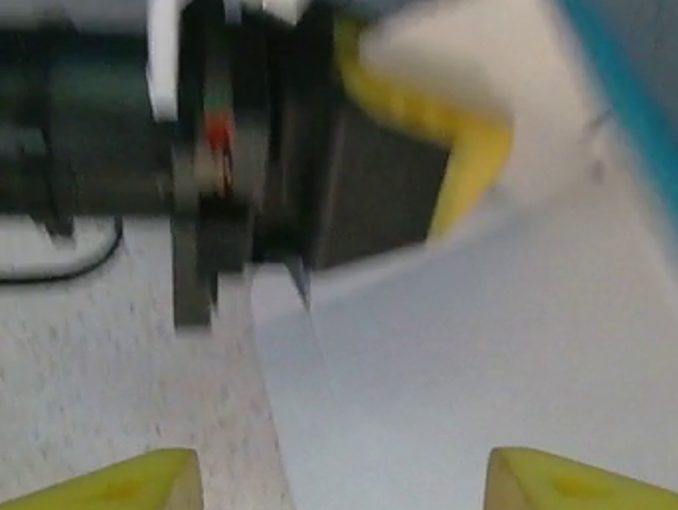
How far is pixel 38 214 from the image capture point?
0.21 meters

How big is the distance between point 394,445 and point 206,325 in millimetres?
120

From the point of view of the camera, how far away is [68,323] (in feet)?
1.29

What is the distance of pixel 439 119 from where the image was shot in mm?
207

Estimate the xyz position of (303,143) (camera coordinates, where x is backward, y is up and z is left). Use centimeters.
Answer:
(-20.0, 2.9, 0.9)

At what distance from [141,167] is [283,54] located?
0.05 m

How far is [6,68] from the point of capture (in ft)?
0.62

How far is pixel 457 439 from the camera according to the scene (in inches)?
11.37

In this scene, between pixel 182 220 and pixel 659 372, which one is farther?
pixel 659 372

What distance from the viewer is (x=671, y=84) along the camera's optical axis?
0.28 m

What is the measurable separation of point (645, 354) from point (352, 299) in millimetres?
114

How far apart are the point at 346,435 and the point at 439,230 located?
11.8 centimetres

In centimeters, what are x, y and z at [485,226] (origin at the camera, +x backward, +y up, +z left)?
(-30.1, 1.1, -5.7)

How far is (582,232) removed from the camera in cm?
28.4

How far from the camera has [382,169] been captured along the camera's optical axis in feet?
0.67

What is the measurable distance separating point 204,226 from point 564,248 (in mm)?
153

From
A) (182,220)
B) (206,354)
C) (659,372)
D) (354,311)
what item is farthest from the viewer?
(206,354)

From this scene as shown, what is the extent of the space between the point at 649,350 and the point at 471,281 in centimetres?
6.8

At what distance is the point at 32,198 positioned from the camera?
0.20 m

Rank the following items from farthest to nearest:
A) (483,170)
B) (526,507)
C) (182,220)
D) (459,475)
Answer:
1. (459,475)
2. (483,170)
3. (182,220)
4. (526,507)

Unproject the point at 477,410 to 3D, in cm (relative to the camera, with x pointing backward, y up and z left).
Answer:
(-28.8, -5.6, -5.1)

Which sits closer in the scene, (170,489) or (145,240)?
(170,489)

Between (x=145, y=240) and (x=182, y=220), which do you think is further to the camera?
(x=145, y=240)
